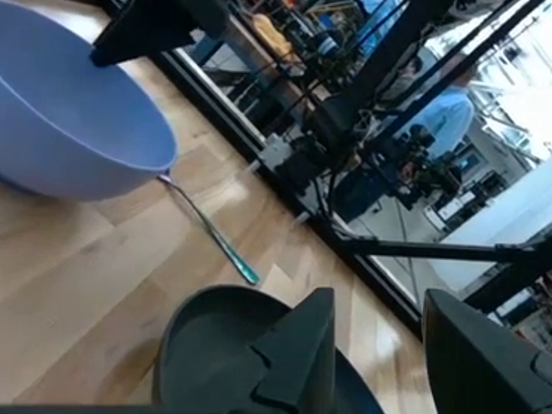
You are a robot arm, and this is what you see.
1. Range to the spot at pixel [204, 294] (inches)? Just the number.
14.3
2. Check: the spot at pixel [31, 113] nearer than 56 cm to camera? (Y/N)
Y
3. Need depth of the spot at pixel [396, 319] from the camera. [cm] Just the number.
78.2
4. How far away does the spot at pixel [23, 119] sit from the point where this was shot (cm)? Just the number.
28.8
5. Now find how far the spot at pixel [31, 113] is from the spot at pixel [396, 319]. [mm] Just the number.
646
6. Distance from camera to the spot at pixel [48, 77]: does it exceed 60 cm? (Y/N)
N
